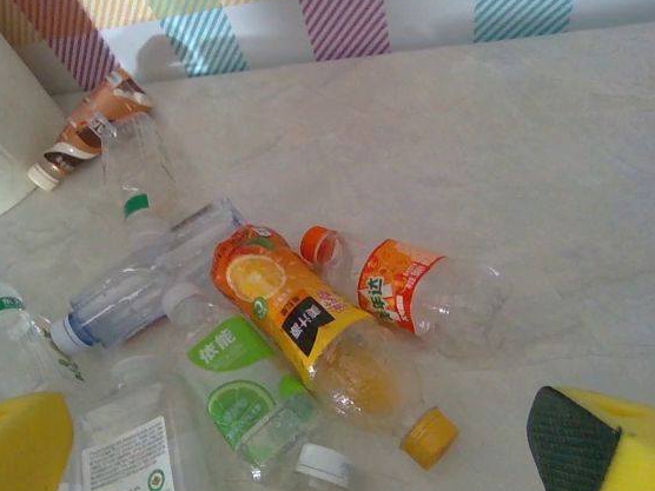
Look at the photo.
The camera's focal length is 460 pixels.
What's the distance to the orange juice bottle at (354, 364) from the camera position?
Answer: 0.278 metres
Do I correct left or right to get aligned with the orange juice bottle at (354, 364)?
Answer: Right
